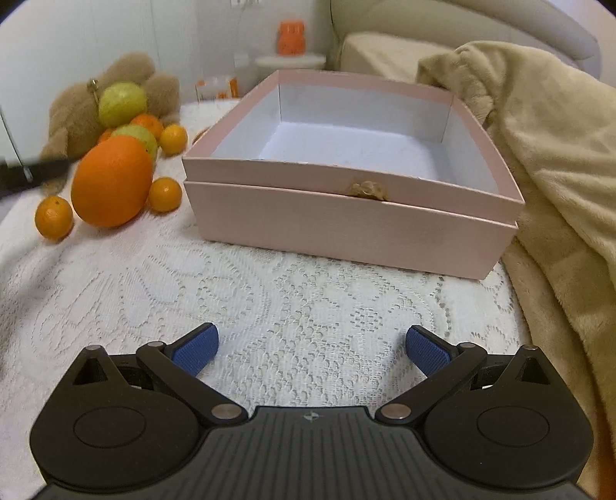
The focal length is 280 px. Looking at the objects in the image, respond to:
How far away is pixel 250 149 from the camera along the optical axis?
22.1 cm

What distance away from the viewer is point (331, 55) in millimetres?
1136

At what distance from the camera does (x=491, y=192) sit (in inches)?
5.88

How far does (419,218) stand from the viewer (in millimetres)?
134

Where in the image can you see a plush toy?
(77, 112)

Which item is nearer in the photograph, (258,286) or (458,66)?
(258,286)

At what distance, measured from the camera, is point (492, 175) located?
151 mm

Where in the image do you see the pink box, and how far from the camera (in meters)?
(347,227), 0.147 meters

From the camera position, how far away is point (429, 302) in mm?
160

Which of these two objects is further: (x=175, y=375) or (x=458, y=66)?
(x=458, y=66)

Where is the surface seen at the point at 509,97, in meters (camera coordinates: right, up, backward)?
(0.184, 0.151, -0.188)

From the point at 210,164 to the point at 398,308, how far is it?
5.07 inches

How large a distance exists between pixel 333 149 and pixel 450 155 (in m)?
0.119

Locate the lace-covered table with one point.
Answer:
[289,308]

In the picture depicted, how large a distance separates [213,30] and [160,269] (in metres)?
1.617

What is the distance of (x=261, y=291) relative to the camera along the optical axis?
164mm

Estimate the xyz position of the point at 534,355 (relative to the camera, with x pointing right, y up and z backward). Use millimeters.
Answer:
(70, -30, -66)

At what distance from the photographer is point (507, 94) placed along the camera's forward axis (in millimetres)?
189

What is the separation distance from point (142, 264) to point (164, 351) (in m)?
0.116

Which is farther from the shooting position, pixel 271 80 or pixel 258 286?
pixel 271 80
